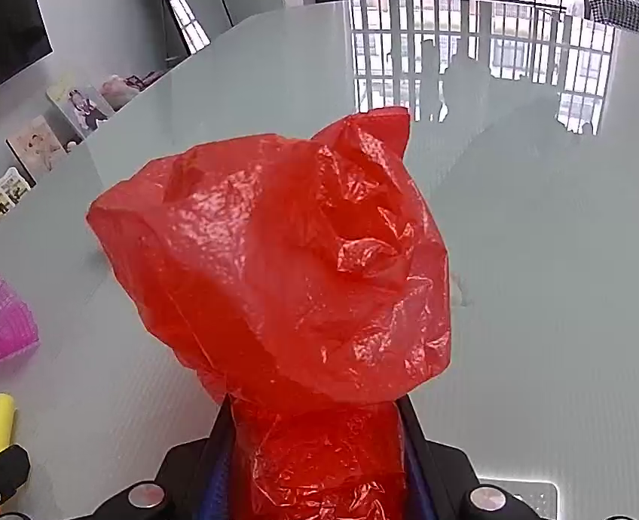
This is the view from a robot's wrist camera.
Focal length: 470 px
Looking at this photo, is pixel (x=39, y=81) or pixel (x=498, y=235) farther from where the picture was taken?
[1] pixel (x=498, y=235)
[2] pixel (x=39, y=81)
2
What depth would a depth sensor at the camera report for the dart located at (x=0, y=416)?
[1] 178 mm
[2] 377 mm
[3] 798 mm
1
Is the distance from the camera to the crumpled red plastic bag located at (x=298, y=295) greater than the distance to pixel (x=67, y=225)?
[1] Yes
[2] No
2
Estimate how far from the lens pixel (x=212, y=447) is.
[1] 59 mm
[2] 135 mm
[3] 89 mm
[4] 39 mm
3
Is pixel (x=167, y=286) farther from the camera than pixel (x=16, y=389), or is it the other way around?
[1] pixel (x=167, y=286)
[2] pixel (x=16, y=389)
2
distance from the crumpled red plastic bag located at (x=298, y=295) to the dart located at (x=0, y=416)?
[1] 191 mm
[2] 405 mm
[3] 859 mm
[4] 1821 mm
1
At what distance from the camera does pixel (x=377, y=398) appear?
[1] 86 mm
[2] 40 mm
1
